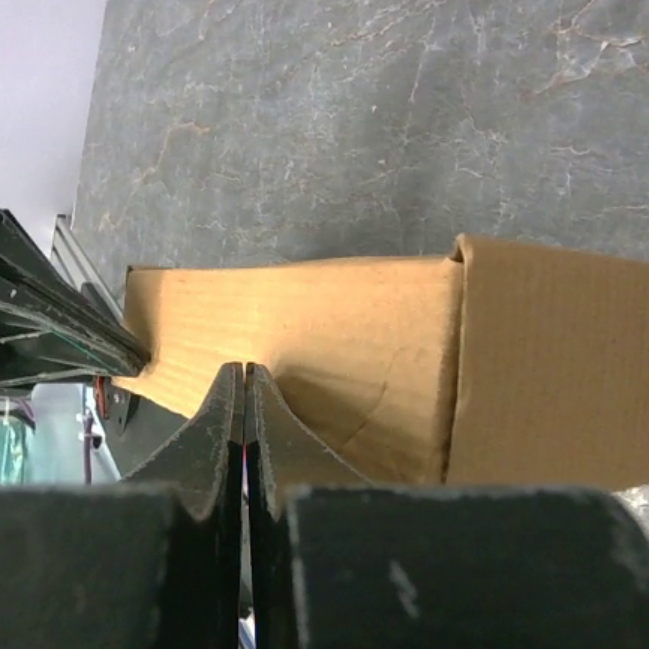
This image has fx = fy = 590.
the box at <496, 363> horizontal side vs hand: right
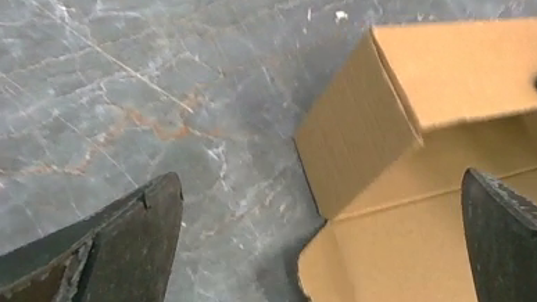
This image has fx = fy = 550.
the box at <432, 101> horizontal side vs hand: right
